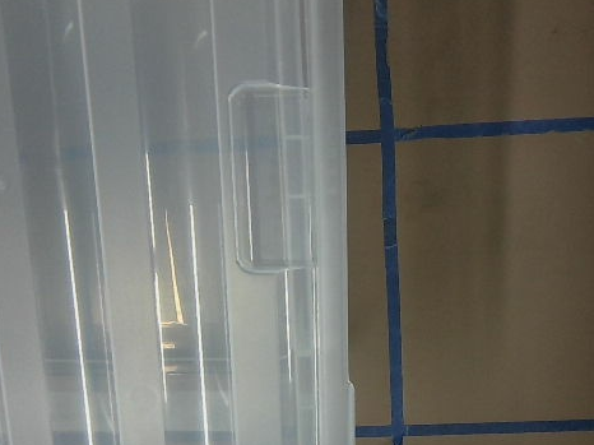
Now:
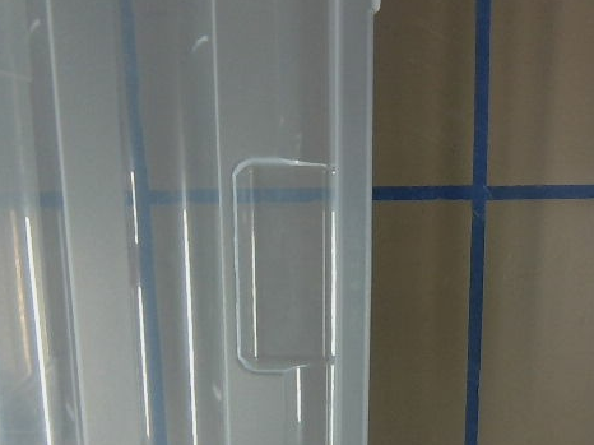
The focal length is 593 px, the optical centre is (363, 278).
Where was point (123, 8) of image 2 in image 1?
out of view
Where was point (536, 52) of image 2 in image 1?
out of view
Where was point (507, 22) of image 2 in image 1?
out of view
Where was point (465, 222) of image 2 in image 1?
out of view
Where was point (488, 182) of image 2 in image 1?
out of view
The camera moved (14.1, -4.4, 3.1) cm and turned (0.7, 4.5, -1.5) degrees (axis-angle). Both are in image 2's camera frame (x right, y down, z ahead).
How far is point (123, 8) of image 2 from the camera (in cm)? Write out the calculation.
In image 1: out of view, so can't triangulate
Depth by eye ≈ 38.8 cm
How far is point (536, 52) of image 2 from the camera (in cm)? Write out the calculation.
In image 1: out of view, so can't triangulate
Depth by eye ≈ 40.3 cm
